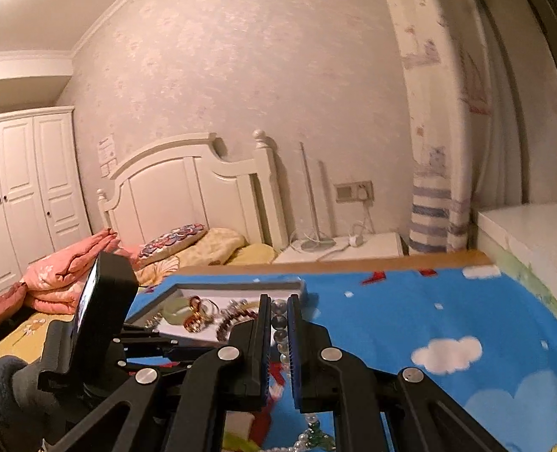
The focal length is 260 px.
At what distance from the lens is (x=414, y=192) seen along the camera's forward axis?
813mm

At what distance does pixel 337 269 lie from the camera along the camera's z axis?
525mm

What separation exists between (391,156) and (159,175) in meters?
1.306

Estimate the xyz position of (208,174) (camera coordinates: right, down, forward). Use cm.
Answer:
(-37.1, -27.7, 135.1)

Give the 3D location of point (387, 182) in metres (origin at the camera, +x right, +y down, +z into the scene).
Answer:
(0.481, -0.198, 1.083)

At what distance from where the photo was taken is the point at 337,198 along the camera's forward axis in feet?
3.889

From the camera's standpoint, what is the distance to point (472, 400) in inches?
6.02

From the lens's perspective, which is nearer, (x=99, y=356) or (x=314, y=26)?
(x=99, y=356)

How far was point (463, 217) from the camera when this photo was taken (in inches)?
19.98

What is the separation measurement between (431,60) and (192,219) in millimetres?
1407

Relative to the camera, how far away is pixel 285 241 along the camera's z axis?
129.6cm

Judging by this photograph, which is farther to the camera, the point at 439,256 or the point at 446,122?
the point at 446,122

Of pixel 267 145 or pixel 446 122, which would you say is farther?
pixel 267 145

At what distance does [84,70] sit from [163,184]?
1703mm

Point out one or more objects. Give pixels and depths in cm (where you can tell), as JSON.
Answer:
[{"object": "pearl necklace", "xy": [279, 323]}, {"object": "tray", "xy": [241, 287], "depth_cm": 47.9}, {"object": "white ledge", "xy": [551, 247]}, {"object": "white bed headboard", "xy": [190, 187], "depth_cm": 142.1}]

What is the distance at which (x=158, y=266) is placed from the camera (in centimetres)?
109.1

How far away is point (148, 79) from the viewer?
139.8cm

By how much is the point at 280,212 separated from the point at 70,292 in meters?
1.087
